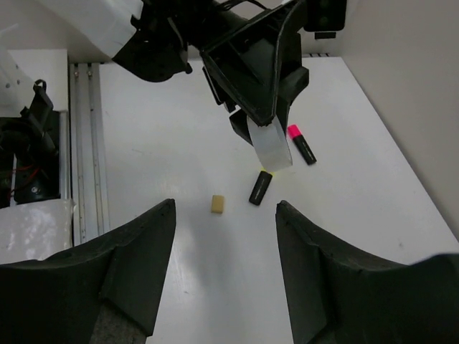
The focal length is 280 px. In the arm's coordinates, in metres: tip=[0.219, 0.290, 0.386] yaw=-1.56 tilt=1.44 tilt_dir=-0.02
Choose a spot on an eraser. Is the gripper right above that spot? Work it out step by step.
Eraser: pixel (217, 204)
Where the gripper would land: (189, 301)
Offset right in the picture ≈ 0.038 m
Offset up in the picture ≈ 0.170 m
Picture right, in the arm's axes = (cos(yaw), sin(yaw)) = (cos(-1.56), sin(-1.56)) = (0.011, -1.000)
Picture up, in the arm's axes = (-sin(yaw), cos(yaw)) = (1.000, 0.011)
Move = offset right × picture right + offset up × picture up = 0.038 × (0.011, -1.000) + 0.170 × (1.000, 0.011) = (0.170, -0.036) m
Target = tip + move = (0.219, 0.290) + (0.170, -0.036) = (0.389, 0.254) m
Distance to move = √(0.170² + (-0.036)²) = 0.174 m
Lined up (within 0.02 m)? 0.174 ≥ 0.02, so no
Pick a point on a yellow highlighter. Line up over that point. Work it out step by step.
Yellow highlighter: pixel (260, 187)
Where the gripper would land: (189, 301)
Offset right in the picture ≈ 0.123 m
Offset up in the picture ≈ 0.214 m
Picture right, in the arm's axes = (cos(yaw), sin(yaw)) = (cos(-1.56), sin(-1.56)) = (0.011, -1.000)
Picture up, in the arm's axes = (-sin(yaw), cos(yaw)) = (1.000, 0.011)
Move = offset right × picture right + offset up × picture up = 0.123 × (0.011, -1.000) + 0.214 × (1.000, 0.011) = (0.215, -0.121) m
Target = tip + move = (0.219, 0.290) + (0.215, -0.121) = (0.434, 0.169) m
Distance to move = √(0.215² + (-0.121)²) = 0.247 m
Lined up already (within 0.02 m)? 0.247 ≥ 0.02, so no
